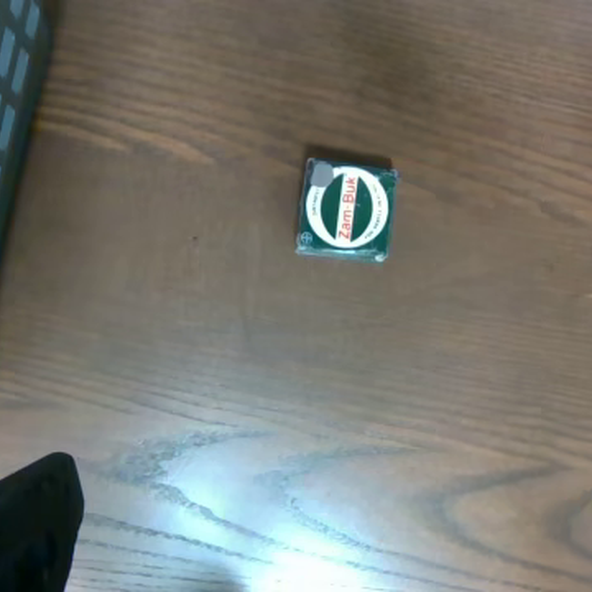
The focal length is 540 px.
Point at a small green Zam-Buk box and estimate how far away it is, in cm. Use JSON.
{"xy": [351, 189], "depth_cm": 36.3}
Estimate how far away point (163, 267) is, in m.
0.372
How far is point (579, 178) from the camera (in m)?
0.405
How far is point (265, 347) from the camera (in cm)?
37.5
